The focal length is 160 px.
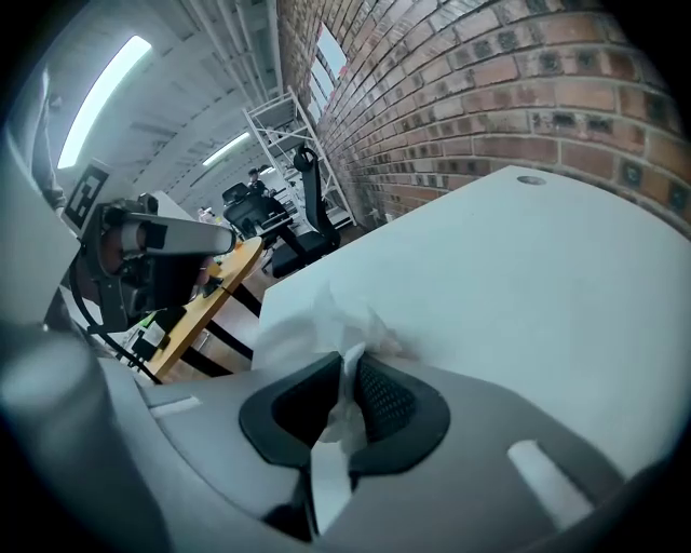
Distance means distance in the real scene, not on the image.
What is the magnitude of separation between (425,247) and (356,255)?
8.8cm

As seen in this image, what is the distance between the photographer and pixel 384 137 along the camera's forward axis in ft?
2.142

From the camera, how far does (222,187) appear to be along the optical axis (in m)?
3.276

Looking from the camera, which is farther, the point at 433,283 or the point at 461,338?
the point at 433,283

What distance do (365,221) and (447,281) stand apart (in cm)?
180.6

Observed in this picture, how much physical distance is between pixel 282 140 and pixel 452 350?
239.5 centimetres

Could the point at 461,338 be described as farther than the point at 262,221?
No

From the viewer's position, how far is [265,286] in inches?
80.14

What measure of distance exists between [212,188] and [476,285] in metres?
5.144

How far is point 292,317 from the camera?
17.5cm

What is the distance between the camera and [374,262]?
18.9 cm

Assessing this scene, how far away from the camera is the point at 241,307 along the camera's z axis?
1.860 meters

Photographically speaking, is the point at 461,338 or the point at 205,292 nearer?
the point at 461,338

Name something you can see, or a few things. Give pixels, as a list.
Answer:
- white table (540, 271)
- crumpled white tissue (329, 325)

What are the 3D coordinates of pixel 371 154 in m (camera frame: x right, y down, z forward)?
(0.154, -0.721, 0.867)

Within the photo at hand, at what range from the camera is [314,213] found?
1.110 meters

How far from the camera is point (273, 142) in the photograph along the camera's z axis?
61.24 inches

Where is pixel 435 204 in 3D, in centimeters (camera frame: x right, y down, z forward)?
(14.5, -11.0, 23.5)
